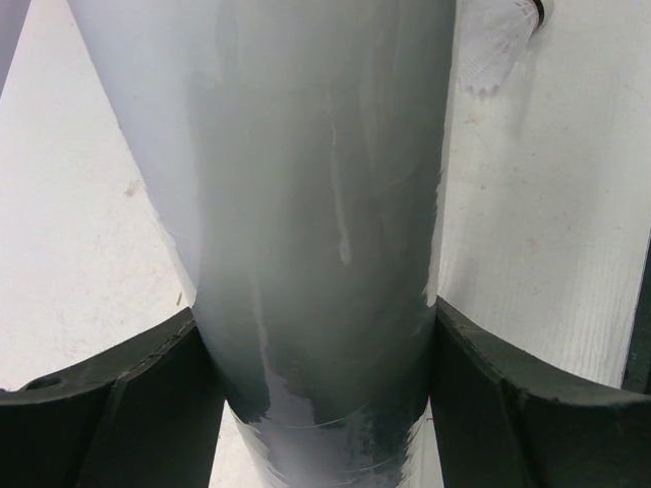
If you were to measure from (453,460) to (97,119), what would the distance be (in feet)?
1.681

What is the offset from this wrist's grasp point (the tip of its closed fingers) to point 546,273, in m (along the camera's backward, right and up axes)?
(-0.143, 0.150, -0.002)

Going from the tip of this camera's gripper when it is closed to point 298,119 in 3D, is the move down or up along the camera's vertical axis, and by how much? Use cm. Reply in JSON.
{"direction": "up", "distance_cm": 3.9}

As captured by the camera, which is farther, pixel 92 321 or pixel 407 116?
pixel 92 321

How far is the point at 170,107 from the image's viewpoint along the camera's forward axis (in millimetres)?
72

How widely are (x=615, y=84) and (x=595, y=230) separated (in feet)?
0.336

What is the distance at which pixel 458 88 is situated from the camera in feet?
1.103

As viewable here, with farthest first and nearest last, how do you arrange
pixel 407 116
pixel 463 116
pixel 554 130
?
pixel 463 116
pixel 554 130
pixel 407 116

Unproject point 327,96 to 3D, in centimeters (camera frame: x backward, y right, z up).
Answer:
(-6.9, 0.0, 2.3)

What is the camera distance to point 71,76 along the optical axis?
516 mm

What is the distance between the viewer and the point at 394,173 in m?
0.080

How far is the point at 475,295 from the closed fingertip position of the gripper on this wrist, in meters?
0.191

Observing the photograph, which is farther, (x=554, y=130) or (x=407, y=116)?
(x=554, y=130)

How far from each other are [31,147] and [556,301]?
0.571 meters

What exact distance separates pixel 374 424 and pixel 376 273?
0.048 metres

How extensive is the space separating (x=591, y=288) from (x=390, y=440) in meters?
0.224

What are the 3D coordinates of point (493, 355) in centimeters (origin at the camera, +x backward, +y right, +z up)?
(-8.8, 3.5, -2.3)

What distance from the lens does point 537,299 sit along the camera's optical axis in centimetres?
29.2

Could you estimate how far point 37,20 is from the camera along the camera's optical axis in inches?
22.00

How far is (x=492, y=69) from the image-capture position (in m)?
0.328

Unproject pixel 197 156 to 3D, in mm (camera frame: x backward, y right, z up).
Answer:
(-76, -22, 15)

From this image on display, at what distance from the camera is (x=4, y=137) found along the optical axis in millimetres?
545

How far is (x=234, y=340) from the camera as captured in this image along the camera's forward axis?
3.89 inches

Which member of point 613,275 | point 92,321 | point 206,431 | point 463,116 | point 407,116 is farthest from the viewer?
point 92,321

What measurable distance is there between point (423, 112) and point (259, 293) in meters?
0.046

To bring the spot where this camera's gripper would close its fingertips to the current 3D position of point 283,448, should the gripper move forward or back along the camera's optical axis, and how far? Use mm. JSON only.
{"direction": "back", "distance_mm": 32}
